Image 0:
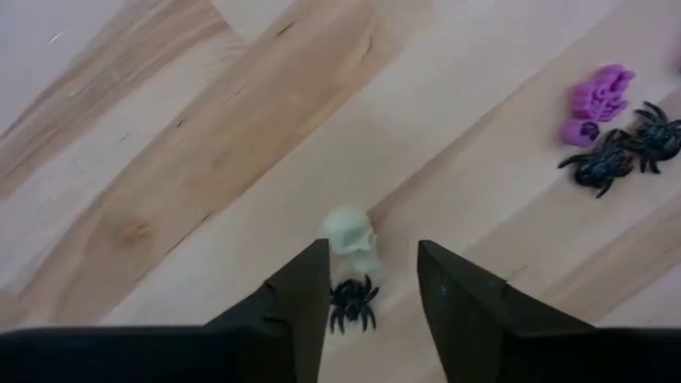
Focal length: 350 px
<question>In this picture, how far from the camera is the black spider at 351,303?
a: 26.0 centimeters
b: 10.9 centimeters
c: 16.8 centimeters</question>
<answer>c</answer>
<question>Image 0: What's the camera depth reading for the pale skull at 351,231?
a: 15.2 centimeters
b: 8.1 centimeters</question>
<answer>a</answer>
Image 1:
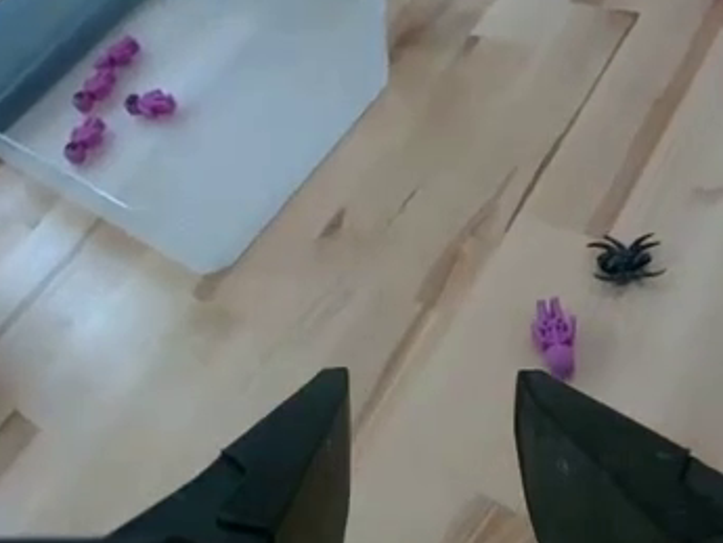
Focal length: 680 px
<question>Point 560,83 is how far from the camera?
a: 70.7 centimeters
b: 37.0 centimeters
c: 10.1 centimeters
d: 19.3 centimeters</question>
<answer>b</answer>
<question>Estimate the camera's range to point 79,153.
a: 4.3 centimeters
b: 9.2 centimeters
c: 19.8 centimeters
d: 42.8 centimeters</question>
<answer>d</answer>
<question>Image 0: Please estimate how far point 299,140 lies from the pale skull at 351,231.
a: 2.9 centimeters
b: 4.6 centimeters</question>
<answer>b</answer>
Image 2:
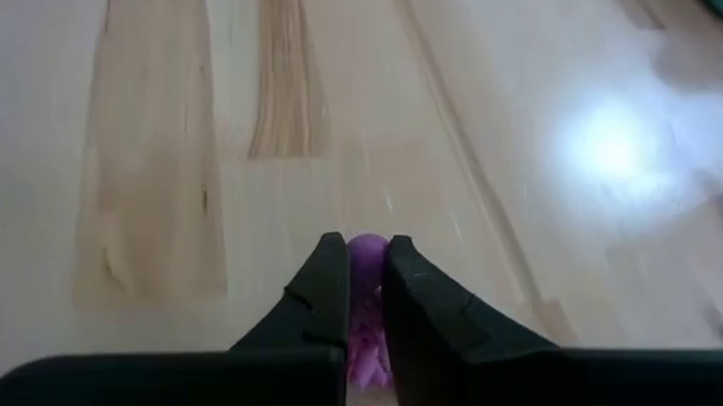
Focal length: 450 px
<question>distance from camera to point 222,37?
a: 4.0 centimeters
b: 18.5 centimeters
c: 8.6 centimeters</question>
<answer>b</answer>
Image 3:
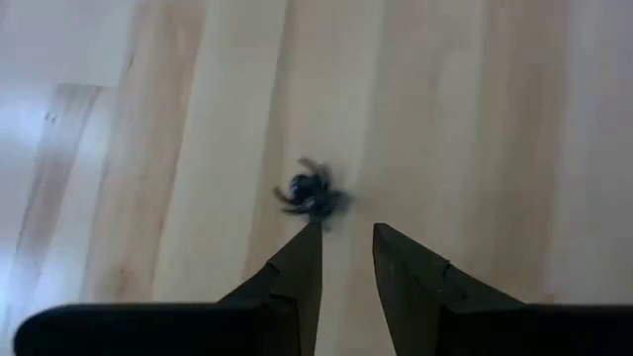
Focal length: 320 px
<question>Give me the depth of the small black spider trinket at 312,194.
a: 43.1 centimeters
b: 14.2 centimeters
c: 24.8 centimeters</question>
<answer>b</answer>
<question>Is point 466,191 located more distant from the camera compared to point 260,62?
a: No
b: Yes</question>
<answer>a</answer>
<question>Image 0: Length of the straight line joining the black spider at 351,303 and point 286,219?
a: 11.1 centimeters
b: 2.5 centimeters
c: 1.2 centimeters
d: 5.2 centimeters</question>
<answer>d</answer>
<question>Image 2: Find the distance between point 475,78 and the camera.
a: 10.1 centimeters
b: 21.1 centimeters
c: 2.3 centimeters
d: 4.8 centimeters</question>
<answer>b</answer>
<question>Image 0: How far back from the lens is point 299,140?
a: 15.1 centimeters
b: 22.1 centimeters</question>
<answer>a</answer>
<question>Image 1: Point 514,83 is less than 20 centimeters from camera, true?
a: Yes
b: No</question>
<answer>b</answer>
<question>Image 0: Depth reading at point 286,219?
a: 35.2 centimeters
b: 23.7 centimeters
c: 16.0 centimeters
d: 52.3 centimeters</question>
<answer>c</answer>
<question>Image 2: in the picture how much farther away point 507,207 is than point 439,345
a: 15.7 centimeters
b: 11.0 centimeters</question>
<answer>b</answer>
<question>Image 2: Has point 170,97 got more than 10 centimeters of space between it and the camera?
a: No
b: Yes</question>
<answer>b</answer>
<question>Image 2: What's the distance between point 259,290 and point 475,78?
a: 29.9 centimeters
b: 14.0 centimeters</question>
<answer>b</answer>
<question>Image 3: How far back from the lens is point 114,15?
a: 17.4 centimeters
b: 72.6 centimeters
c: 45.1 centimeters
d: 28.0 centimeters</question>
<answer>a</answer>
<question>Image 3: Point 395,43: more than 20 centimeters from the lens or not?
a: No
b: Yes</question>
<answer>a</answer>
